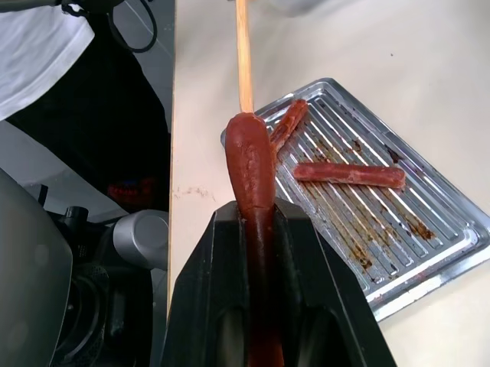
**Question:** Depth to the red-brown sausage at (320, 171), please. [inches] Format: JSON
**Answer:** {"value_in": 10.2}

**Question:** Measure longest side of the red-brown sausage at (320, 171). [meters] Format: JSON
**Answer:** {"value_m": 0.088}

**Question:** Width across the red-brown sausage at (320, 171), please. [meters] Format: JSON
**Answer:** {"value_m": 0.015}

